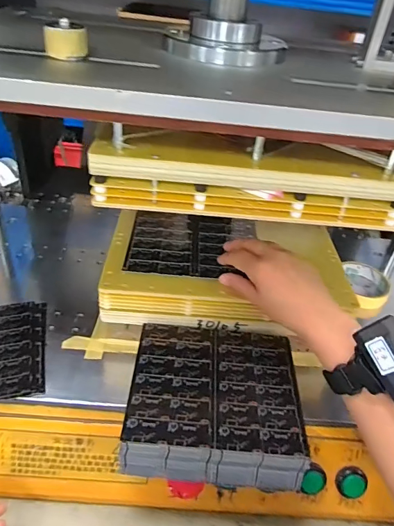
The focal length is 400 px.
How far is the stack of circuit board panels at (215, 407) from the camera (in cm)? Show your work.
Endpoints: (119, 448), (309, 449)
Real size ≈ 19.7 cm
Size in the image = sqrt((309 - 119)^2 + (449 - 448)^2) = 190 px
Distance from the camera = focal length * real size / size in the image = 400 * 19.7 / 190 = 41.5 cm
